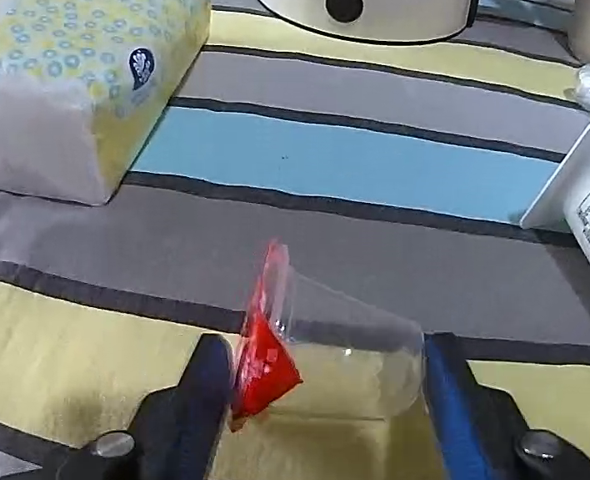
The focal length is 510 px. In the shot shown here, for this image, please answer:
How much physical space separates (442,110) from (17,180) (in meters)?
0.19

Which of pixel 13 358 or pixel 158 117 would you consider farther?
pixel 158 117

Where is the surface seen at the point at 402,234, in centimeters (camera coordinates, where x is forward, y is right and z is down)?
(17.5, 3.7, -0.2)

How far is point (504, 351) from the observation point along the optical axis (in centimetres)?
14.6

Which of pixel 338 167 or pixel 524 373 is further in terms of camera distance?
pixel 338 167

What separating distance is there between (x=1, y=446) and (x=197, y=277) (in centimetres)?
8.0

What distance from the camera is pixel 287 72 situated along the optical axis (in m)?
0.24

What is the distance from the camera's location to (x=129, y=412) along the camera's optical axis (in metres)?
0.13

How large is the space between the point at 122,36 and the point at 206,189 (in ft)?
0.21

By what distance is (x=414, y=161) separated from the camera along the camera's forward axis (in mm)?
201

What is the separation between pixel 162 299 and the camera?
0.498ft

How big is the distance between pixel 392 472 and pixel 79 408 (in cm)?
8.5

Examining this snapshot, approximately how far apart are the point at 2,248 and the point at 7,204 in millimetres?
21

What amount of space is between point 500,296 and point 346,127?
98mm

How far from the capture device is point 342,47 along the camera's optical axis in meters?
0.26

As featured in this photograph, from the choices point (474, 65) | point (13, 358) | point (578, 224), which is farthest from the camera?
point (474, 65)

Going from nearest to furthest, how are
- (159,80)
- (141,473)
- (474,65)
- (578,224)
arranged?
(141,473)
(578,224)
(159,80)
(474,65)

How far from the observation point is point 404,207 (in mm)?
184

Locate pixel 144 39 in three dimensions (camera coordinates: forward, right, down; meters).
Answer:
(0.171, -0.056, -0.072)

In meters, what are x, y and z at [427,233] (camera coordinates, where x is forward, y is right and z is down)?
(0.176, 0.047, -0.002)

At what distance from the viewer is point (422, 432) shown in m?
0.13

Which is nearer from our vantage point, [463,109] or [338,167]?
[338,167]

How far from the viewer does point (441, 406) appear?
10.0cm
